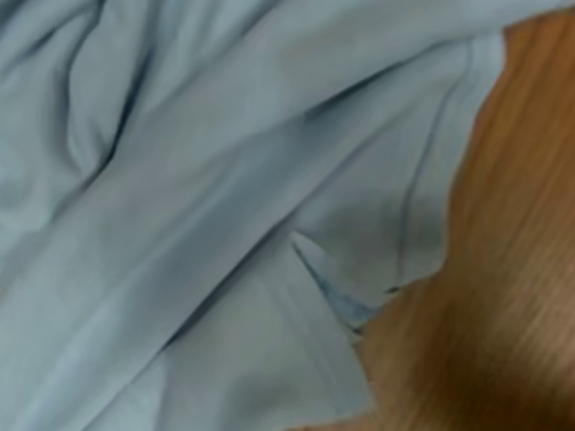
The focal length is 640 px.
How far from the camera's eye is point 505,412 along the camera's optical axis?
26.9 centimetres

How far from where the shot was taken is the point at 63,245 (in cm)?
24.7

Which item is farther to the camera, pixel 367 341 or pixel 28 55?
pixel 367 341

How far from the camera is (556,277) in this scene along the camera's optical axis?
0.265m

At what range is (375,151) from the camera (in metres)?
0.254

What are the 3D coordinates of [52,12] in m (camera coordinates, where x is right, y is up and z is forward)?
(-0.089, 0.076, 0.234)

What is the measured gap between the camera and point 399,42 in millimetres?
249

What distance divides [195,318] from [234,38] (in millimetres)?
111

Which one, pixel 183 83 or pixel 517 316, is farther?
pixel 517 316

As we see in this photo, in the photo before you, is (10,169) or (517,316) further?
(517,316)

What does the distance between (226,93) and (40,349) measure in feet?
0.420

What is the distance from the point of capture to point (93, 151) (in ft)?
0.799

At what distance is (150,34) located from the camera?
24.1 cm

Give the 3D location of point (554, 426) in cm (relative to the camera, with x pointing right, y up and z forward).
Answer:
(11.0, -8.8, 27.1)

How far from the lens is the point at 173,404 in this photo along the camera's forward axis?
25.8 centimetres

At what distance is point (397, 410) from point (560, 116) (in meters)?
0.134

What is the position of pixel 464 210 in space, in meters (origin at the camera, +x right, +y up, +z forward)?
(0.069, 0.002, 0.259)

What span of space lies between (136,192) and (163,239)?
2.2 cm

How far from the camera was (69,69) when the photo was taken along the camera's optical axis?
241mm

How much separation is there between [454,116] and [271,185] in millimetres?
76
